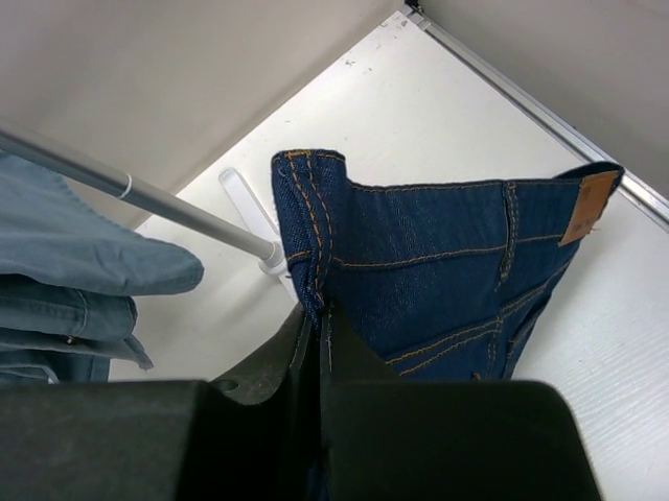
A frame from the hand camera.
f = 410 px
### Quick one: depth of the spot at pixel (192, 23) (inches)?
About 20.8 inches from the camera.

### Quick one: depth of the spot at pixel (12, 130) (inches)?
About 10.6 inches from the camera.

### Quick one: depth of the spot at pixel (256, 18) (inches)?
About 22.0 inches from the camera.

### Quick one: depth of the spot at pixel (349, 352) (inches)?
About 3.6 inches from the camera.

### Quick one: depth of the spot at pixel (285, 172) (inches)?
About 5.2 inches from the camera.

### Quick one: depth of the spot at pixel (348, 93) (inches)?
About 24.6 inches from the camera.

